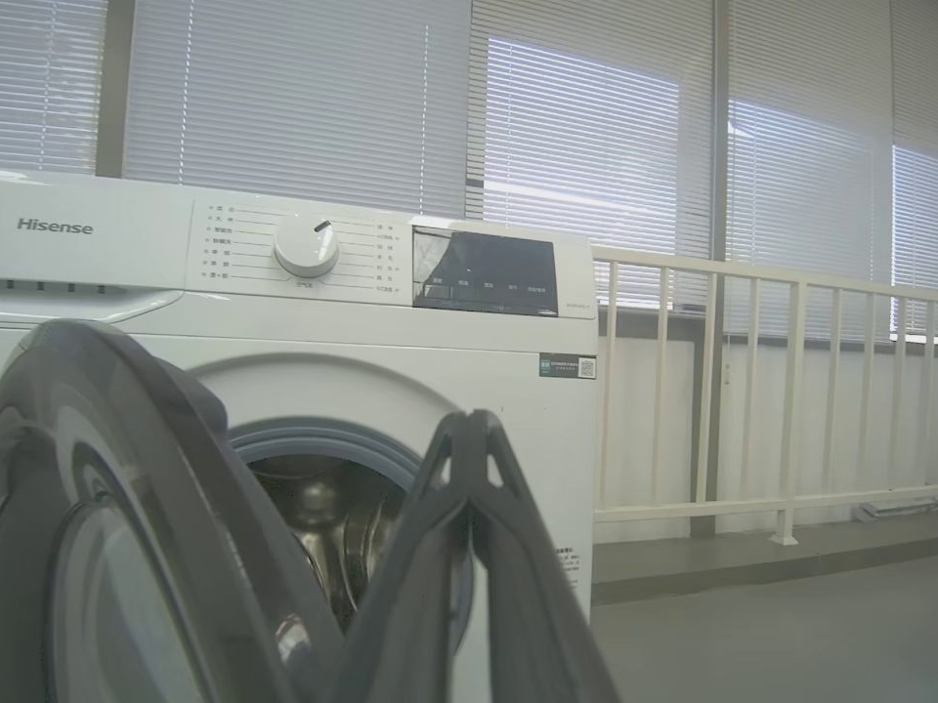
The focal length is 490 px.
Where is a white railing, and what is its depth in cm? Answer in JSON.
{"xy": [926, 475], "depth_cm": 170.7}
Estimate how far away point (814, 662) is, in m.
1.055
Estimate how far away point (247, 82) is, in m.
1.208
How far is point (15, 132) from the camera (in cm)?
106.4
